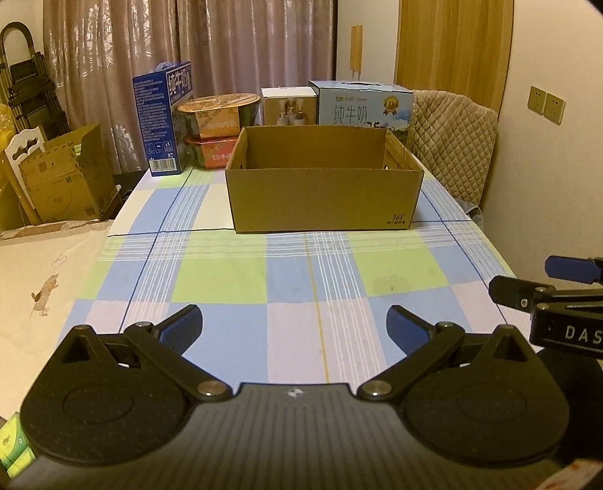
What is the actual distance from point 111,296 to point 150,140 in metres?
0.416

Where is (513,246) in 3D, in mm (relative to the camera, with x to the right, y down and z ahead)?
(843, 29, 843)

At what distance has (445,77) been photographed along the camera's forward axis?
2.399 ft

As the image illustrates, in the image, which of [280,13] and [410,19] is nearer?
[410,19]

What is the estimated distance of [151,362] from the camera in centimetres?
6.7

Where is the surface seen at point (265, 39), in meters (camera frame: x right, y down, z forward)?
(-0.164, -1.102, 1.258)

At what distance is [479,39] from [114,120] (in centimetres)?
196.9

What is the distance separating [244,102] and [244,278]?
0.420 meters

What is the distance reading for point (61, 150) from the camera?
83.9 cm

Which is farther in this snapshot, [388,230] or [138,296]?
[388,230]

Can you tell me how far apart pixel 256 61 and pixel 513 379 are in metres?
1.663

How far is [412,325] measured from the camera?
0.346ft

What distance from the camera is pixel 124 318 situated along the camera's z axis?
352mm

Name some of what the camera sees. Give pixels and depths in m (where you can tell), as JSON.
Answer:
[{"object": "cardboard box", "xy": [324, 200], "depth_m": 0.465}, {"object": "green packet", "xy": [13, 449]}]

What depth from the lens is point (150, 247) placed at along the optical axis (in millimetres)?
477

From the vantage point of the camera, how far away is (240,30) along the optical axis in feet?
4.010

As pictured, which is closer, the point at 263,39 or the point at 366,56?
the point at 366,56

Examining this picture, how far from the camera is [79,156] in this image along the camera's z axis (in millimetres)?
885
